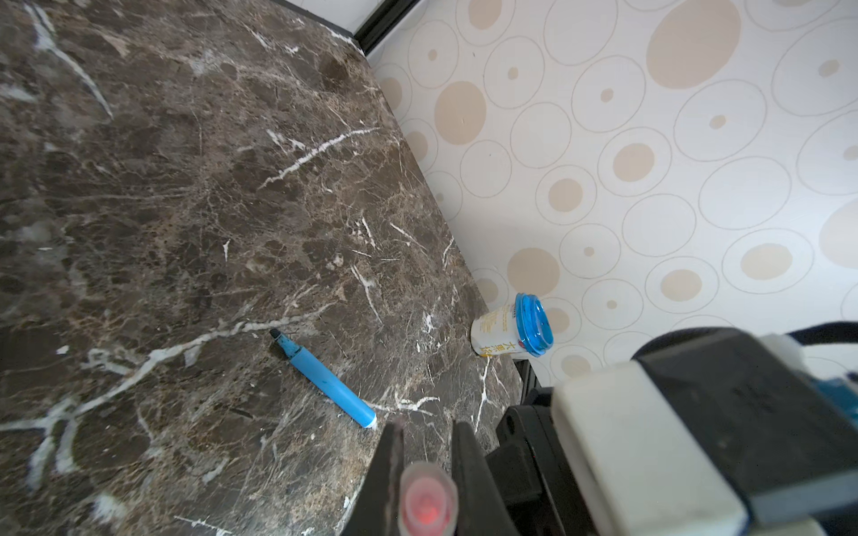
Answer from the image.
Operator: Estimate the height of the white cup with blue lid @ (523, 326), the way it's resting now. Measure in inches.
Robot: 4.4 inches
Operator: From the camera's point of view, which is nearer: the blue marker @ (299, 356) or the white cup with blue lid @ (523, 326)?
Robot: the blue marker
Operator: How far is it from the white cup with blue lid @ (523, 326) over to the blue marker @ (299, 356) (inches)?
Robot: 12.5 inches
